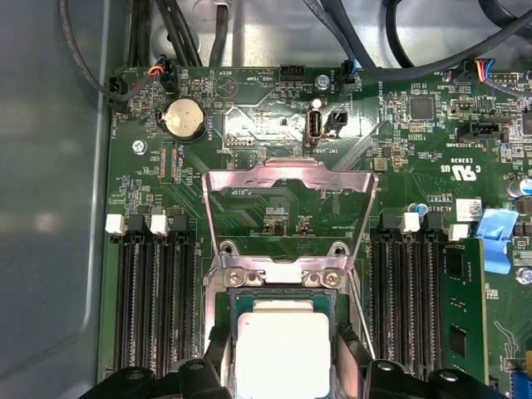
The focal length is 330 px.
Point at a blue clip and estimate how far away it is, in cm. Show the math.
Position in the image: (497, 222)
Edges: (490, 271), (499, 210)
Size in pixels = sqrt((499 - 490)^2 + (271 - 210)^2) = 62 px
Real size ≈ 3.0 cm
Distance from the camera = focal length * real size / size in pixels = 330 * 3.0 / 62 = 16.0 cm
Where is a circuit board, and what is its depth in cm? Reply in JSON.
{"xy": [400, 130], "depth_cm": 17.0}
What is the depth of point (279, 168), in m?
0.110
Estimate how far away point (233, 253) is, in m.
0.164
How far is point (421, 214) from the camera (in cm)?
15.9
